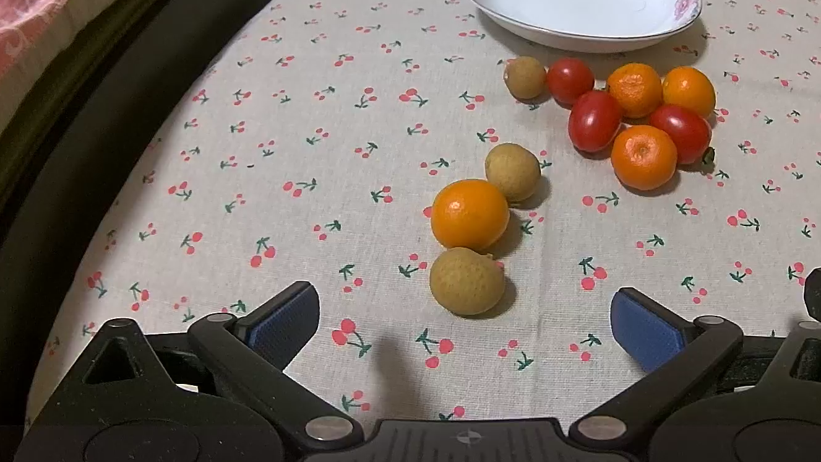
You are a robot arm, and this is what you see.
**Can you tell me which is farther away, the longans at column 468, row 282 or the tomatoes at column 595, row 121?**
the tomatoes

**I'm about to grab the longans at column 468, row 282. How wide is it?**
~3.2cm

